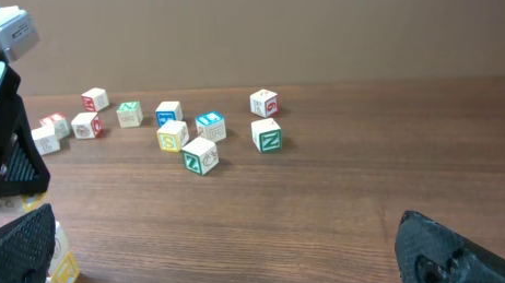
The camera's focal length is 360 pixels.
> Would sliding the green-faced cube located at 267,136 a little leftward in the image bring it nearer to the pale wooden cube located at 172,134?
yes
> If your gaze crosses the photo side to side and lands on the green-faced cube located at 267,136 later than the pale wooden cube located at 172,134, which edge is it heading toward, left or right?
right
